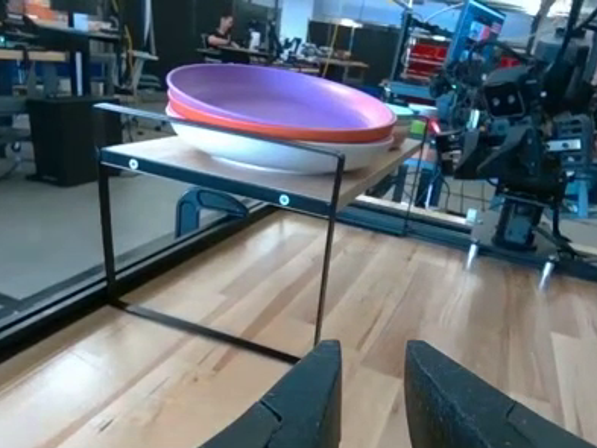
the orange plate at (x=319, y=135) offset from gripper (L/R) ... 2.2 centimeters to the left
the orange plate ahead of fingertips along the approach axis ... 27.9 centimeters
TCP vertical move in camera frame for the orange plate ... up
